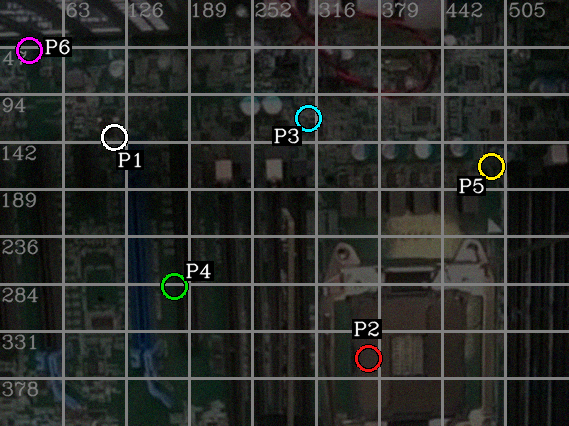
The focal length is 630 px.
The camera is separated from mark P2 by 281 mm.
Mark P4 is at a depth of 273 mm.
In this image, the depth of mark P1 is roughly 264 mm.
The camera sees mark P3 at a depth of 268 mm.
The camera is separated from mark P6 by 257 mm.
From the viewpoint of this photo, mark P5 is 276 mm away.
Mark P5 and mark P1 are 164 mm apart.
